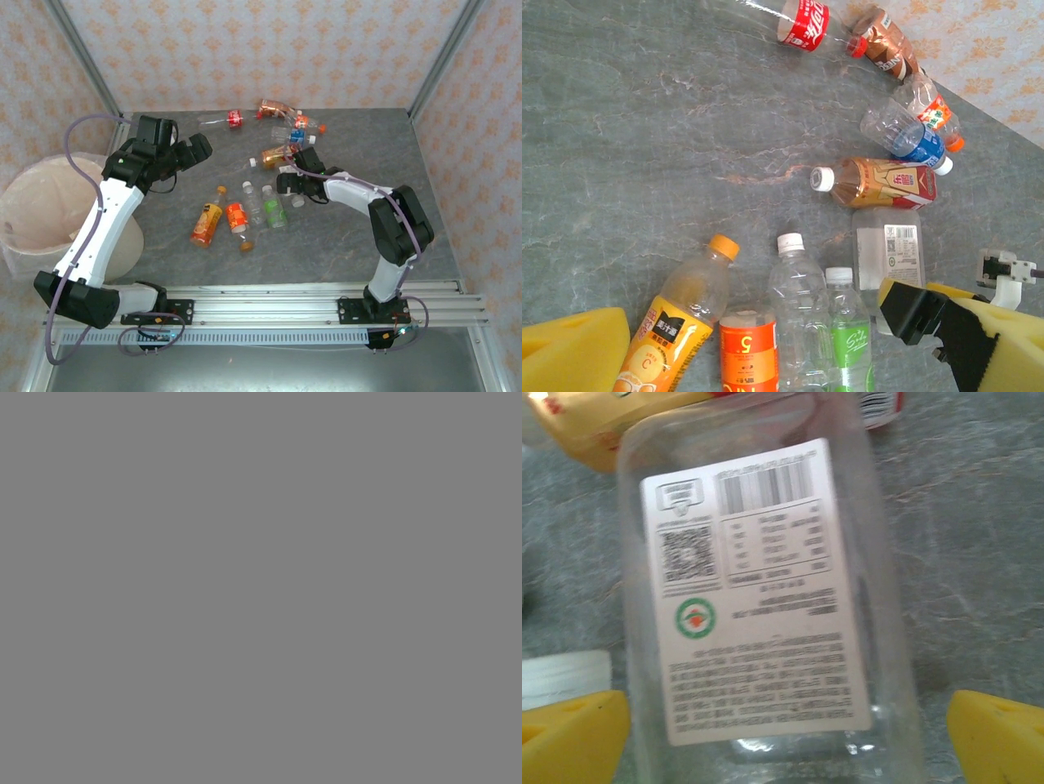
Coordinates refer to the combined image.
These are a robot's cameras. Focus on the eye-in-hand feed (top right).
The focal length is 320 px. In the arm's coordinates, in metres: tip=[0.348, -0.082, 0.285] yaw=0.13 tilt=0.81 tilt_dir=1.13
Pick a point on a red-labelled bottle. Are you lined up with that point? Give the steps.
Red-labelled bottle: at (807, 20)
Where the gripper would land, going straight down: (654, 278)
Gap right in the image ≈ 0.153 m
Gap up in the image ≈ 0.316 m
Image right, in the arm's axes = (cos(yaw), sin(yaw)) = (cos(0.13), sin(0.13)) = (0.992, 0.130)
Image up, in the arm's axes = (-sin(yaw), cos(yaw)) = (-0.130, 0.992)
Move = gap right · image right + gap up · image up = 0.153 · (0.992, 0.130) + 0.316 · (-0.130, 0.992) = (0.111, 0.333) m
New position = tip + move = (0.348, -0.082) + (0.111, 0.333) = (0.459, 0.251) m
Length of the move = √(0.111² + 0.333²) = 0.351 m
Lined up (within 0.02 m)? 0.351 ≥ 0.02, so no
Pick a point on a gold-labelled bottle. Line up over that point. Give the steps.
Gold-labelled bottle: at (881, 181)
Where the gripper would land, going straight down: (654, 278)
Gap right in the image ≈ 0.253 m
Gap up in the image ≈ 0.114 m
Image right, in the arm's axes = (cos(yaw), sin(yaw)) = (cos(0.13), sin(0.13)) = (0.992, 0.130)
Image up, in the arm's axes = (-sin(yaw), cos(yaw)) = (-0.130, 0.992)
Move = gap right · image right + gap up · image up = 0.253 · (0.992, 0.130) + 0.114 · (-0.130, 0.992) = (0.236, 0.146) m
New position = tip + move = (0.348, -0.082) + (0.236, 0.146) = (0.584, 0.064) m
Length of the move = √(0.236² + 0.146²) = 0.278 m
Lined up already (within 0.02 m)? 0.278 ≥ 0.02, so no
